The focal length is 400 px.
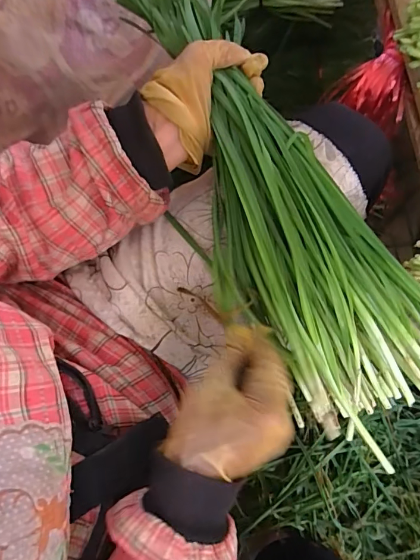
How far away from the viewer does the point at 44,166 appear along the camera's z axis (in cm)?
31.1

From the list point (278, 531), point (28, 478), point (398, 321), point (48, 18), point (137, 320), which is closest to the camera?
point (28, 478)

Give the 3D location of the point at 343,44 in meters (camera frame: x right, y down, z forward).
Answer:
(0.236, -0.410, 0.705)

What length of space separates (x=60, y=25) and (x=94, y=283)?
15.16 inches

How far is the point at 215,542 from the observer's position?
244 mm

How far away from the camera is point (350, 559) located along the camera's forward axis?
49.2 cm

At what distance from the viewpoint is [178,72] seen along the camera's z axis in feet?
1.02

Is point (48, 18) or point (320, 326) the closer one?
point (320, 326)

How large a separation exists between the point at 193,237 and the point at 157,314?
0.251 ft

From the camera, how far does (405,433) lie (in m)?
0.62

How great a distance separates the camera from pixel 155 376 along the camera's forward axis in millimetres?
350

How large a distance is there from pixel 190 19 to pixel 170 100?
12.5 centimetres

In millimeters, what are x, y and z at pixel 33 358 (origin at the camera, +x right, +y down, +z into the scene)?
(-112, 51, 264)

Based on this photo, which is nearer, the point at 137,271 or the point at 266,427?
the point at 266,427

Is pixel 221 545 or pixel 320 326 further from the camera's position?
pixel 320 326

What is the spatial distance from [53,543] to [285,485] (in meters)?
0.36

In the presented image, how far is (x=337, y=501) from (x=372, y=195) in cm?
41.0

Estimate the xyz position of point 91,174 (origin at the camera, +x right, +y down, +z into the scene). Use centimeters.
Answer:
(-8.4, -7.5, 30.3)

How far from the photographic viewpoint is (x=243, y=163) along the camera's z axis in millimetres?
309

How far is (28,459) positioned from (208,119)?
10.51 inches

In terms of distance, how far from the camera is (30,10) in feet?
1.80

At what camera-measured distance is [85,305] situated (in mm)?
363

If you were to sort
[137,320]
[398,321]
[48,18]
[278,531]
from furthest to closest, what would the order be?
[48,18]
[278,531]
[137,320]
[398,321]
